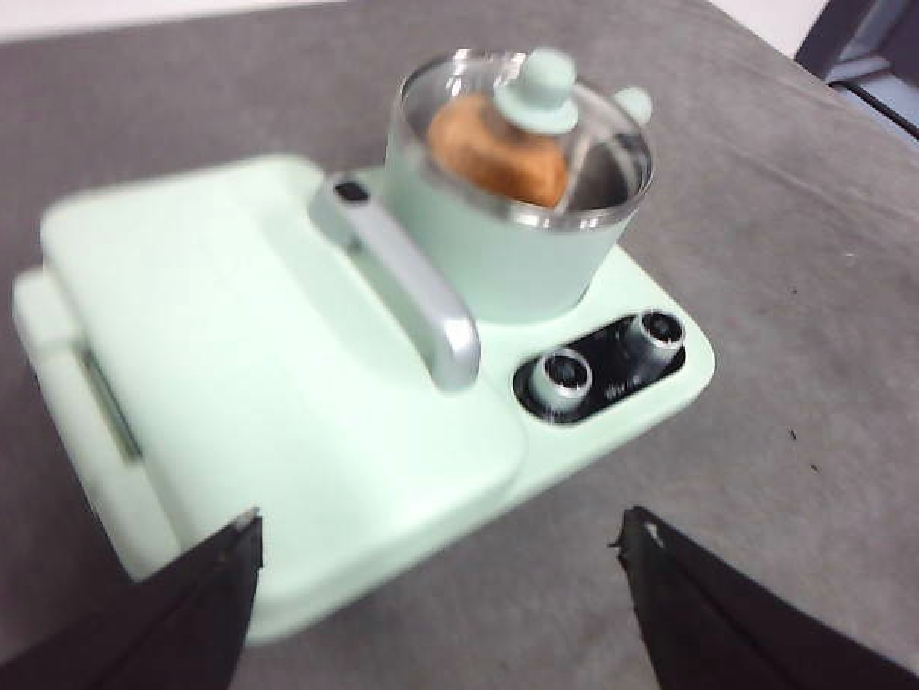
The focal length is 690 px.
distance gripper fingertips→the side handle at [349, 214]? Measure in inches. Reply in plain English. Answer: Measured from the fingertips, the side handle at [349, 214] is 10.6 inches away.
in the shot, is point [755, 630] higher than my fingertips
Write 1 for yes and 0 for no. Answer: 0.
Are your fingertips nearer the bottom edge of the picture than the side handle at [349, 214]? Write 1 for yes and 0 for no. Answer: 1.
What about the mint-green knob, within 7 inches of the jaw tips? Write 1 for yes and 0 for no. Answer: 0
